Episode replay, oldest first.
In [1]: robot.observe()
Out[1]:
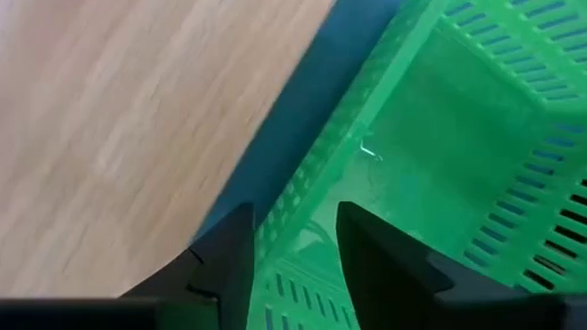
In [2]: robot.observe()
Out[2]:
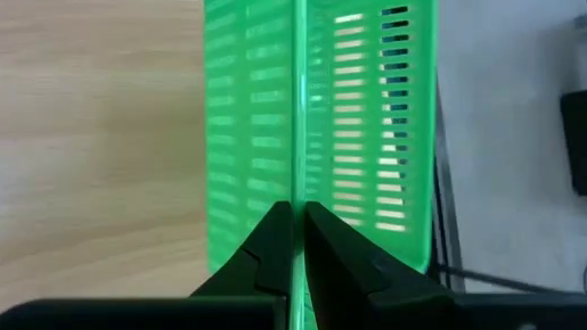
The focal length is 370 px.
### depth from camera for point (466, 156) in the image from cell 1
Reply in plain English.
Point (466, 156) in the image from cell 1 lies at roughly 170 millimeters from the camera.

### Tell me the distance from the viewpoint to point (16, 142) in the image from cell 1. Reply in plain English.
The depth at point (16, 142) in the image from cell 1 is 99 millimeters.

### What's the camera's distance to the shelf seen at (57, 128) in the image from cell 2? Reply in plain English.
The camera sees the shelf seen at (57, 128) in the image from cell 2 at a depth of 181 millimeters.

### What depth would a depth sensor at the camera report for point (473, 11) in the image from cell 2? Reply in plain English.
Relative to the camera, point (473, 11) in the image from cell 2 sits at a depth of 1991 millimeters.

